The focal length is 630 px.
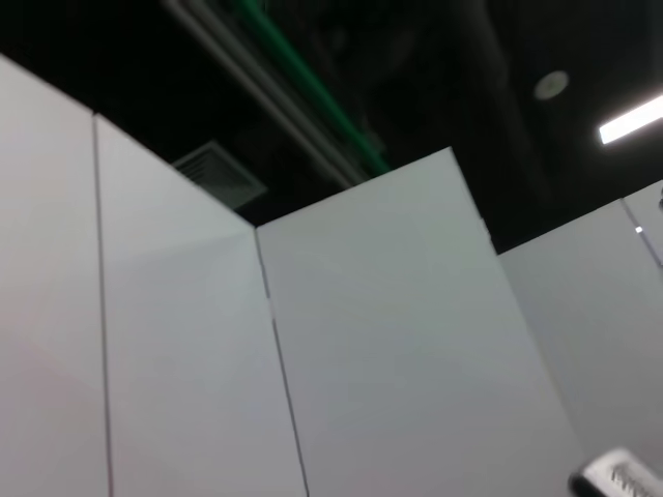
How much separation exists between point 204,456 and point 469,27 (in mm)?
2607

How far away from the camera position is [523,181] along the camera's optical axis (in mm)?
4735

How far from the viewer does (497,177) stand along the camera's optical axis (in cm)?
465.1

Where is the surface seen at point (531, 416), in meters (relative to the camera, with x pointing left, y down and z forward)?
(-0.298, 0.237, 0.914)

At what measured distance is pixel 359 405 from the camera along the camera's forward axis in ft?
3.308

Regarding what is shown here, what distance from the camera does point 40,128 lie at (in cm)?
77.5

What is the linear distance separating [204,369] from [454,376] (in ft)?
1.250

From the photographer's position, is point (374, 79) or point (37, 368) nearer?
point (37, 368)

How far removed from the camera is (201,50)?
2522mm

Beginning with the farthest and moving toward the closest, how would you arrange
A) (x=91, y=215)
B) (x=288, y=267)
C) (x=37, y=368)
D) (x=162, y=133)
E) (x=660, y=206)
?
(x=162, y=133) > (x=660, y=206) > (x=288, y=267) > (x=91, y=215) > (x=37, y=368)

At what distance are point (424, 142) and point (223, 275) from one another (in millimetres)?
3117

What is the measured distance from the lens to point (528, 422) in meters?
0.911

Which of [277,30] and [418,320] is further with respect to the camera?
[277,30]

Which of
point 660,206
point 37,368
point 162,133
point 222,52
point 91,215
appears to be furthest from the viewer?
point 162,133

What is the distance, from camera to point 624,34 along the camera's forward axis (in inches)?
146.71

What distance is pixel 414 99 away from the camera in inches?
141.68

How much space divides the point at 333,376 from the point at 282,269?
22.7 centimetres

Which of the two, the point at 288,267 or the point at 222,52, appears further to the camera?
the point at 222,52

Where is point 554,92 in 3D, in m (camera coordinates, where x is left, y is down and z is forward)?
(-1.459, -1.016, 4.040)

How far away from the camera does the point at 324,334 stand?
1.077 meters

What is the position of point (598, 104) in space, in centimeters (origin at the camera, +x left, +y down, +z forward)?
(-183.5, -99.8, 427.6)

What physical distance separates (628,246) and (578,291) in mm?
157

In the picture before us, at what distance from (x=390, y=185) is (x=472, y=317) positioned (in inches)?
11.61
